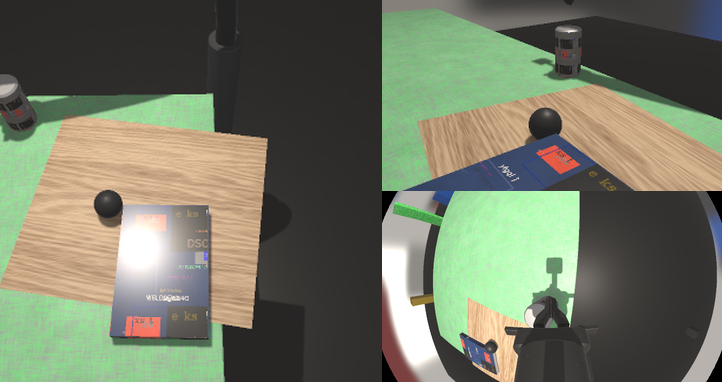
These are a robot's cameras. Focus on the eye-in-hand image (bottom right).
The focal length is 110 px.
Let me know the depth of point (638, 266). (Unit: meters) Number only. 1.073
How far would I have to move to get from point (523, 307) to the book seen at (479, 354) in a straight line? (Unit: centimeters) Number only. 38.2
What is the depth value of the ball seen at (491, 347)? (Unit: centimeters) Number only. 37.0
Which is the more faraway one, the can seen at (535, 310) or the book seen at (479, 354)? book
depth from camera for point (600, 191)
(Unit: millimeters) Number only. 1062
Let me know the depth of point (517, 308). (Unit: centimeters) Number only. 38.0
